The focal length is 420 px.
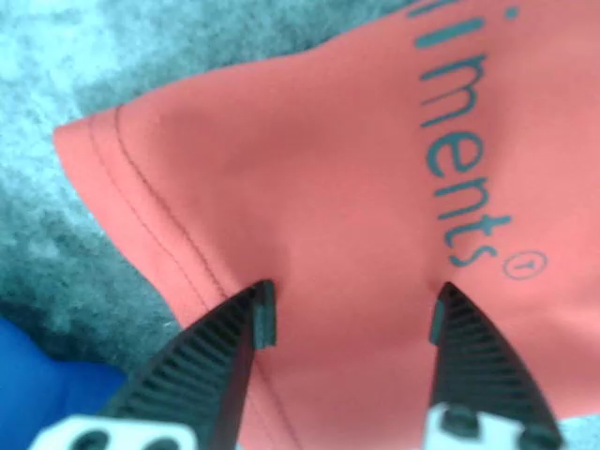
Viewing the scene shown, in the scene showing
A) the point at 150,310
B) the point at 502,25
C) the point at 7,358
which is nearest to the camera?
the point at 502,25

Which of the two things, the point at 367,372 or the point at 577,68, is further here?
the point at 367,372

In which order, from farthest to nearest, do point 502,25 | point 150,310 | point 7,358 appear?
1. point 150,310
2. point 7,358
3. point 502,25

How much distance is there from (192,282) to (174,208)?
2.3 centimetres

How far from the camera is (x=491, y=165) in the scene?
0.340ft

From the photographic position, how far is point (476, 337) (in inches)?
3.94

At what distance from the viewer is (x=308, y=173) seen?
0.105m

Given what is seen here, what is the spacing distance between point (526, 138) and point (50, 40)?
10.9 cm

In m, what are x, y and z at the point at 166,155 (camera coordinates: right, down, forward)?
(-0.030, -0.016, 0.097)

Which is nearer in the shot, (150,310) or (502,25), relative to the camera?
(502,25)

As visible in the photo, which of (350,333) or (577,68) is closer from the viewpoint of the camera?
(577,68)

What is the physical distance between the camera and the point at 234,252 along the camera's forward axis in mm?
113

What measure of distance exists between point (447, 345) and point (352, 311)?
34mm

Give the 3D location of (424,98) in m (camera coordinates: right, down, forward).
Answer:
(0.028, -0.029, 0.095)

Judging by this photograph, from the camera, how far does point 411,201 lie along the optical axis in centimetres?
10.9

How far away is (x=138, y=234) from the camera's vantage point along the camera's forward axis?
0.356 ft

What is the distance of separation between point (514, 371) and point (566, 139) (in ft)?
0.182

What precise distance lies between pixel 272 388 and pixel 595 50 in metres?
0.125

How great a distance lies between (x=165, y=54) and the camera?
0.306 feet

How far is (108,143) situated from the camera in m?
0.097

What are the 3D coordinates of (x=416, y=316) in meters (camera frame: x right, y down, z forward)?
(0.036, 0.027, 0.129)

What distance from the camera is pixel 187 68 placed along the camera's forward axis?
95 mm

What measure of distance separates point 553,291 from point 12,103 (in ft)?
0.495
